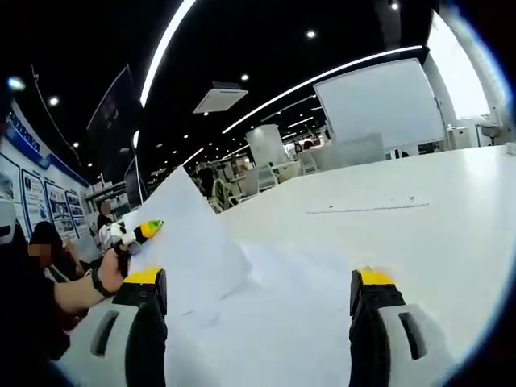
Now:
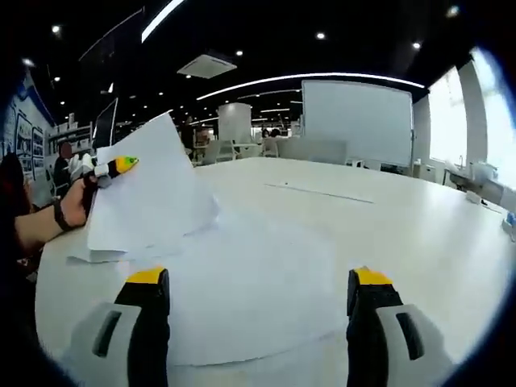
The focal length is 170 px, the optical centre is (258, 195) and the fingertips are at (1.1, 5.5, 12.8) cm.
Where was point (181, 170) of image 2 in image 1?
[206, 225]
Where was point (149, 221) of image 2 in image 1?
[184, 285]
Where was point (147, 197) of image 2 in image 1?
[177, 261]
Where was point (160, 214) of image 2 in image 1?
[194, 277]
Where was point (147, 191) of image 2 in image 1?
[177, 255]
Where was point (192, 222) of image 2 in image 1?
[227, 282]
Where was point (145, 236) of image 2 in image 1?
[182, 302]
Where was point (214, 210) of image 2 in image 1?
[246, 266]
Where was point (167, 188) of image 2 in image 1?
[195, 249]
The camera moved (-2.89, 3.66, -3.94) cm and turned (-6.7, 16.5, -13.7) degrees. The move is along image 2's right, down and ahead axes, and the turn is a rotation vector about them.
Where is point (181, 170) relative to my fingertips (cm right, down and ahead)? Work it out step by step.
Same point in image 1: (206, 225)
Lens distortion: too large to triangulate
Depth by eye: about 28.2 cm
Right of the camera: about -13.8 cm
Down from the camera: about -4.6 cm
Offset = (right, down, depth) - fingertips = (-13.8, -4.6, 28.2) - (1.1, 5.5, 12.8) = (-14.9, -10.1, 15.4) cm
Between the fingers? no
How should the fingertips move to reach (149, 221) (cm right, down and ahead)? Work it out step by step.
Same point in image 1: (184, 285)
Lens distortion: large, but it has little effect on this depth
Corrected for the turn = (184, 285) rotated by (6.7, -16.5, 13.7) degrees = (100, 248)
Shift in x = 100 - 149 = -49 px
Pixels from centre = 100 - 258 = -158 px
Depth = (focal length * move right - pixels from centre * move ahead) / shift = (170 * (-2.89) - (-158) * (-3.94)) / (-49) = (-491.3 - 622.52) / (-49) = -1113.82 / (-49) = 22.7 cm
Right of the camera: about -17.2 cm
Down from the camera: about 4.0 cm
Offset = (right, down, depth) - fingertips = (-17.2, 4.0, 22.7) - (1.1, 5.5, 12.8) = (-18.3, -1.5, 9.9) cm
Between the fingers? no
